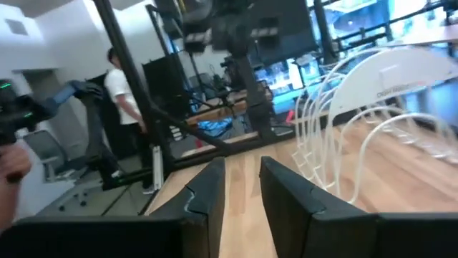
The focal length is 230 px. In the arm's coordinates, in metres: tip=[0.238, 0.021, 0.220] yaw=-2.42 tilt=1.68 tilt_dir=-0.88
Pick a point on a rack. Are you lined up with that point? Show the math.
Rack: at (401, 70)
Where the gripper would land if lowered straight down: below the image
Error right in the image: about 0.218 m
Error up in the image: about 0.212 m
Image right, in the arm's axes = (cos(yaw), sin(yaw)) = (cos(-2.42), sin(-2.42)) = (-0.751, -0.661)
Image up, in the arm's axes = (-sin(yaw), cos(yaw)) = (0.661, -0.751)
Move = error right * image right + error up * image up = 0.218 * (-0.751, -0.661) + 0.212 * (0.661, -0.751) = (-0.024, -0.303) m
New position = tip + move = (0.238, 0.021) + (-0.024, -0.303) = (0.214, -0.282) m
Distance to move = sqrt((-0.024)^2 + (-0.303)^2) = 0.304 m
Lined up (within 0.02 m)? 0.304 >= 0.02, so no
